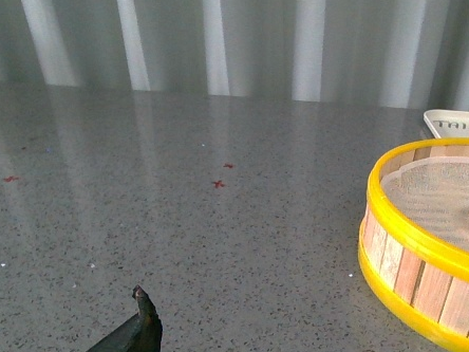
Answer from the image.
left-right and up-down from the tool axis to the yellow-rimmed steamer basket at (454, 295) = 3.2 inches right, then 3.1 inches down
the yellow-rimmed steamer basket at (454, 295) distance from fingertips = 6.2 inches
